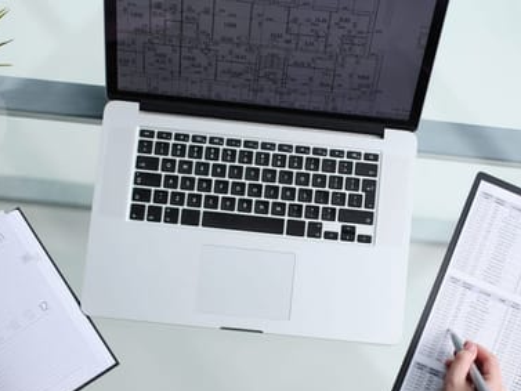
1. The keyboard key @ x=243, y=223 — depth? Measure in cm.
109.3
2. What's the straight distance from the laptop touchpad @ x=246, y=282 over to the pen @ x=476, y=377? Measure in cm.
27.9
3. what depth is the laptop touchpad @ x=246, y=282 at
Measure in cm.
109.2
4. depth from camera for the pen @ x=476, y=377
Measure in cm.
109.3
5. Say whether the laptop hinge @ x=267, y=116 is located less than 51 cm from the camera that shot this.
no
